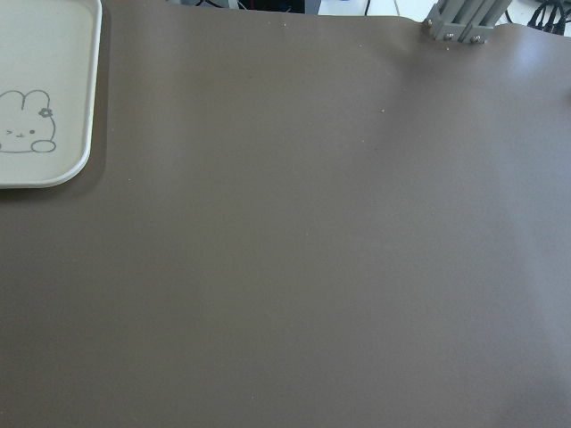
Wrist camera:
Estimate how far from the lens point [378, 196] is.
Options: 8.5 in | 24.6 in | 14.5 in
14.5 in
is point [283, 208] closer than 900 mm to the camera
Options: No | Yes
Yes
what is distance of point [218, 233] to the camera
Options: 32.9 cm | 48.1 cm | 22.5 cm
32.9 cm
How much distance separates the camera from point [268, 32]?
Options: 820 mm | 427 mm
427 mm
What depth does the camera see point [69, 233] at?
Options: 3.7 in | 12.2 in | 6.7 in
12.2 in
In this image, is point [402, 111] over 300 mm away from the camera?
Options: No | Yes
Yes
